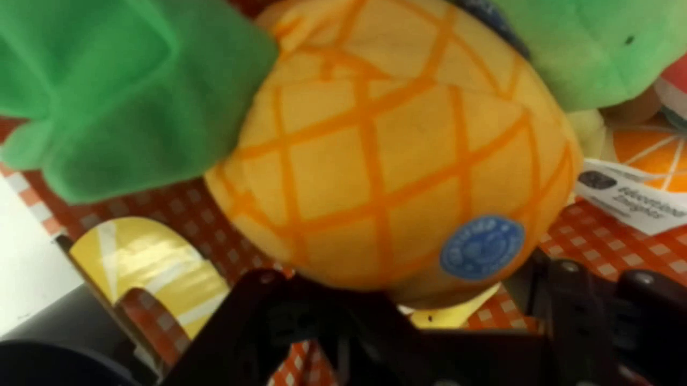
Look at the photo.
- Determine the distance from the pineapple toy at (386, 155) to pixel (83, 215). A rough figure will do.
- Somewhere around 4 in.
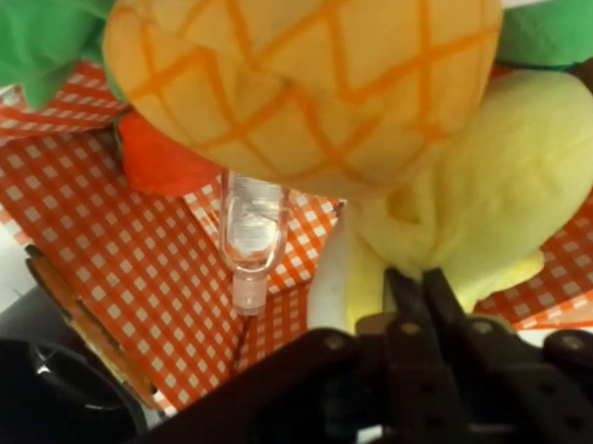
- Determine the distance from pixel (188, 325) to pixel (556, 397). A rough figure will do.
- Somewhere around 8 in.
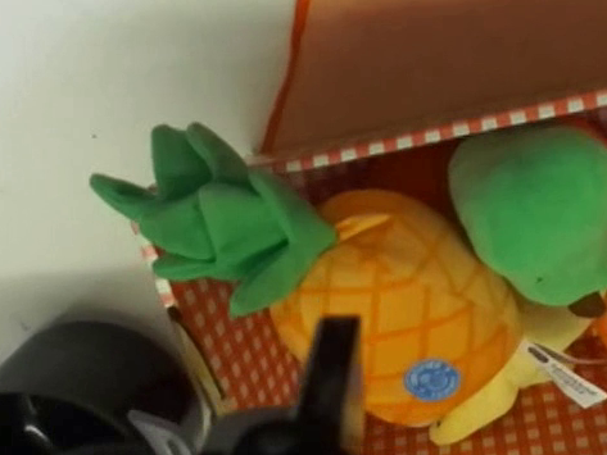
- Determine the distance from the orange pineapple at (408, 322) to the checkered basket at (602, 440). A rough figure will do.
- Somewhere around 5 in.
